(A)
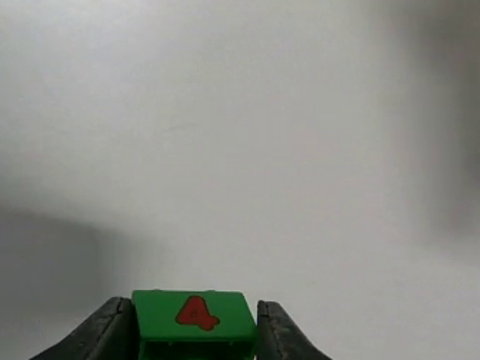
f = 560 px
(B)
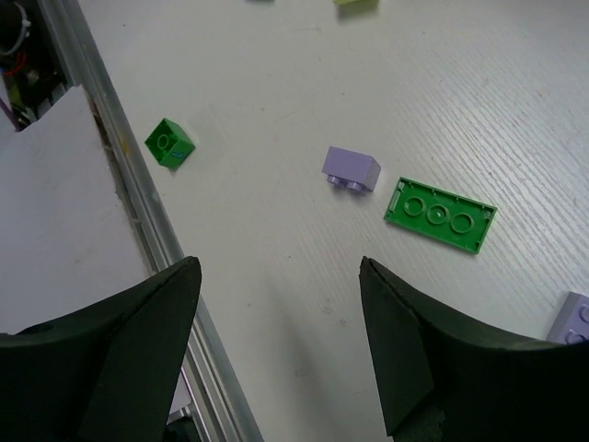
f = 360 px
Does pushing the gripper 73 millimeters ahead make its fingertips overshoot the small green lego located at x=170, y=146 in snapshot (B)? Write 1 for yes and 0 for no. 0
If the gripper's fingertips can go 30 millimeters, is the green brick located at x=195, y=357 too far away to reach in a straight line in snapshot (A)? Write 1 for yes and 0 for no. 0
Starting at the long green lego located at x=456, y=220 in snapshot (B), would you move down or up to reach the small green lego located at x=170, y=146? up
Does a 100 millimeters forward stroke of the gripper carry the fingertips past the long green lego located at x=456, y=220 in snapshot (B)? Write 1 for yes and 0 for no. 1
